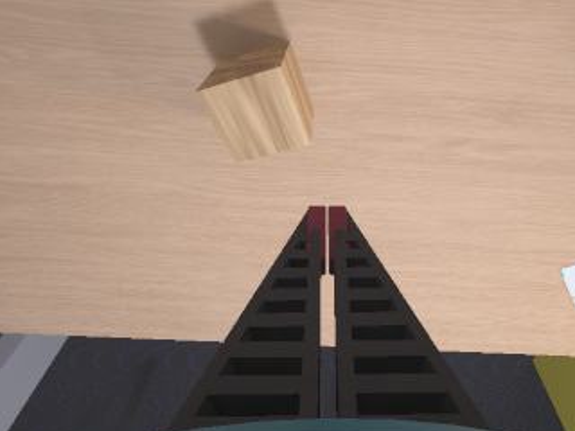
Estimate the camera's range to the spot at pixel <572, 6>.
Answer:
~0.175 metres.
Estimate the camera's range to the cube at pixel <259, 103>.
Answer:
~0.191 metres.
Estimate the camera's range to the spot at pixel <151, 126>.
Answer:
~0.269 metres.
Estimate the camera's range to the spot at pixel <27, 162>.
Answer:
~0.305 metres.
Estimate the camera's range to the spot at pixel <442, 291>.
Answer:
~0.374 metres.
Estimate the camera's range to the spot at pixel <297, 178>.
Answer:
~0.288 metres.
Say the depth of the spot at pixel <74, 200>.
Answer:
~0.330 metres.
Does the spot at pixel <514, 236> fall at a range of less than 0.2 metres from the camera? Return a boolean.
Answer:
False
